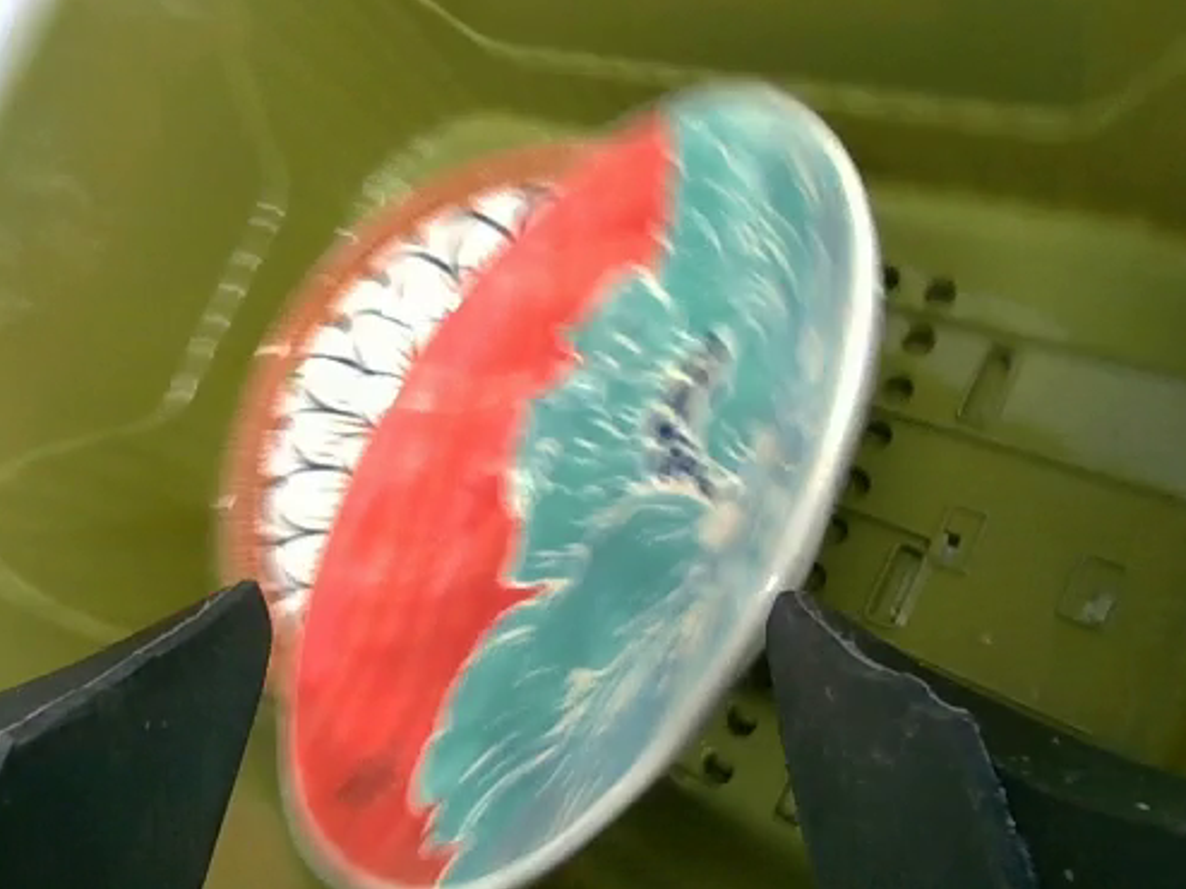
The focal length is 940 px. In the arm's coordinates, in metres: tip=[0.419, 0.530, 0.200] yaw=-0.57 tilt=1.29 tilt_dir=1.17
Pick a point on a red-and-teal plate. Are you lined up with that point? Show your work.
Red-and-teal plate: pixel (579, 498)
Where the gripper would land if it went straight down: (789, 724)
Offset right in the picture ≈ -0.023 m
Offset up in the picture ≈ 0.045 m
Picture right, in the arm's axes = (cos(yaw), sin(yaw)) = (cos(-0.57), sin(-0.57)) = (0.842, -0.540)
Picture up, in the arm's axes = (-sin(yaw), cos(yaw)) = (0.540, 0.842)
Move = offset right · picture right + offset up · picture up = -0.023 · (0.842, -0.540) + 0.045 · (0.540, 0.842) = (0.005, 0.050) m
New position = tip + move = (0.419, 0.530) + (0.005, 0.050) = (0.424, 0.580) m
Length of the move = √(0.005² + 0.050²) = 0.050 m
Lined up (within 0.02 m)? 0.050 ≥ 0.02, so no
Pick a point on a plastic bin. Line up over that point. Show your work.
Plastic bin: pixel (1035, 63)
Where the gripper would land if it went straight down: (789, 724)
Offset right in the picture ≈ 0.091 m
Offset up in the picture ≈ 0.139 m
Picture right, in the arm's axes = (cos(yaw), sin(yaw)) = (cos(-0.57), sin(-0.57)) = (0.842, -0.540)
Picture up, in the arm's axes = (-sin(yaw), cos(yaw)) = (0.540, 0.842)
Move = offset right · picture right + offset up · picture up = 0.091 · (0.842, -0.540) + 0.139 · (0.540, 0.842) = (0.152, 0.068) m
New position = tip + move = (0.419, 0.530) + (0.152, 0.068) = (0.571, 0.598) m
Length of the move = √(0.152² + 0.068²) = 0.167 m
Lined up to begin with (within 0.02 m)? 0.167 ≥ 0.02, so no
